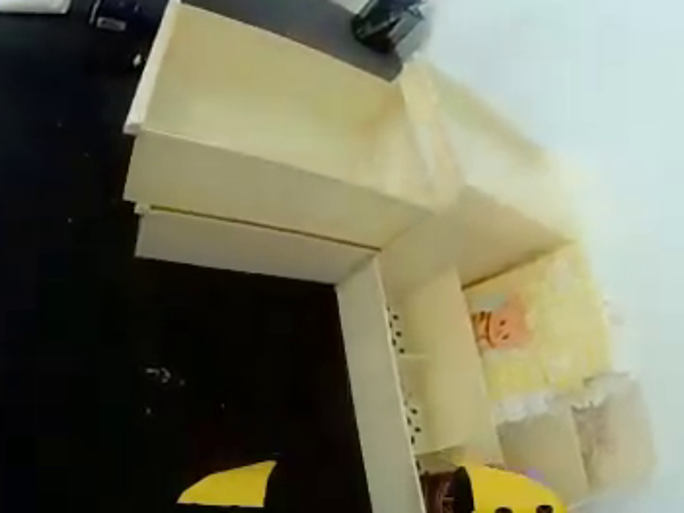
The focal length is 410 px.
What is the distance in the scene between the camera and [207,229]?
0.239 metres

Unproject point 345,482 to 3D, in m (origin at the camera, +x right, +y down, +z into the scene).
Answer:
(0.000, 0.154, 0.253)

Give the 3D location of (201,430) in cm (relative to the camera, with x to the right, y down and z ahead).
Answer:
(-8.5, 10.1, 21.9)

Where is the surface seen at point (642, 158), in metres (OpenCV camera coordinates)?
(0.290, -0.101, 0.318)

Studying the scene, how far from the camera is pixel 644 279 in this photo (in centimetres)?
30.4

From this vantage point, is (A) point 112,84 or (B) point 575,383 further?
(A) point 112,84

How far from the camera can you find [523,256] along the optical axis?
1.070 feet

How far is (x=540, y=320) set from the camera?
296 mm

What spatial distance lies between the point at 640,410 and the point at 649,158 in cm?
23.9

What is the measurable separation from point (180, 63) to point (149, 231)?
4.72 inches

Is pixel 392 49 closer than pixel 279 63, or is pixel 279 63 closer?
pixel 279 63

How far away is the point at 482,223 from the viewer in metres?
0.271

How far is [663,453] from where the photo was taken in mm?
250

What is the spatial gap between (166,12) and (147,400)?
231 mm

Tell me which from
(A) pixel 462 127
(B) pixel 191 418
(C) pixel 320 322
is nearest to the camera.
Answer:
(B) pixel 191 418

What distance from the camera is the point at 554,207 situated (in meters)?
0.333

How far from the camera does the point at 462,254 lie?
308 millimetres

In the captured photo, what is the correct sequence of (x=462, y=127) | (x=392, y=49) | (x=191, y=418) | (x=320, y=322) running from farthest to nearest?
(x=392, y=49)
(x=320, y=322)
(x=462, y=127)
(x=191, y=418)

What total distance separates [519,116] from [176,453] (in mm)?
492

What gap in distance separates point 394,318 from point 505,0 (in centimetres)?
49.5

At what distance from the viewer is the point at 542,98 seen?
1.404 ft

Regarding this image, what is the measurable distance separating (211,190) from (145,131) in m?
0.054
